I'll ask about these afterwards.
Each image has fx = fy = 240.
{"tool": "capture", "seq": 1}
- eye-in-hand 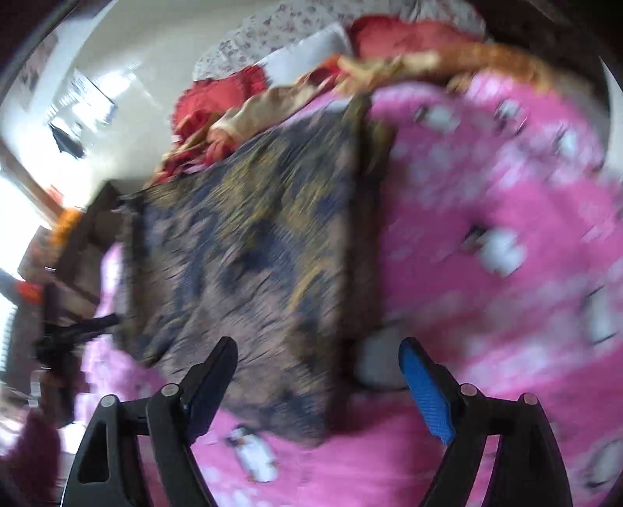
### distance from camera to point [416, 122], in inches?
6.9

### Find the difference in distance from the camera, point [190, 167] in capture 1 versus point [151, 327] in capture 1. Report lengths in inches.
4.6

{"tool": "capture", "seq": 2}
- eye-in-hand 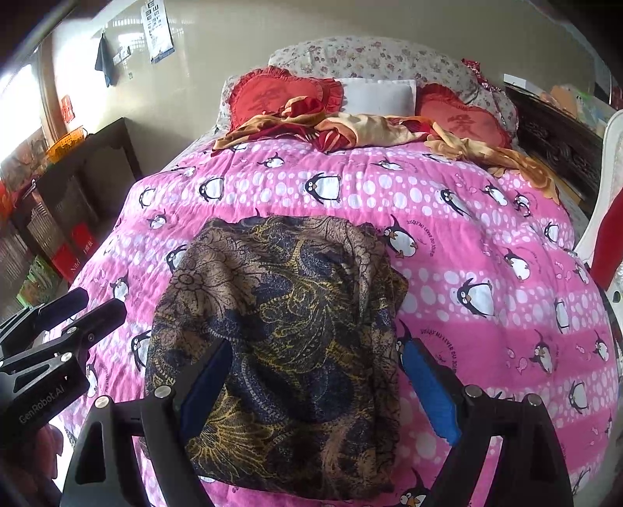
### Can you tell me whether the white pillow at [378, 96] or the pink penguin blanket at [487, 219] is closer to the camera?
pink penguin blanket

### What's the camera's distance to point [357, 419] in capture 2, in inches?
5.4

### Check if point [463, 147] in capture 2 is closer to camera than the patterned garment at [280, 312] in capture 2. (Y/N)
N.

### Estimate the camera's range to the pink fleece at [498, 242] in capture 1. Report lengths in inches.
5.0

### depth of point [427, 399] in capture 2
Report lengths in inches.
3.2

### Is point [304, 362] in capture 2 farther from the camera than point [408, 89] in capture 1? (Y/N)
N.

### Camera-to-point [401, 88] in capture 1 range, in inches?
7.9

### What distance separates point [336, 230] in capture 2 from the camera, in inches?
9.3

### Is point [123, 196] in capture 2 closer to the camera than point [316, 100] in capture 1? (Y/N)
N.

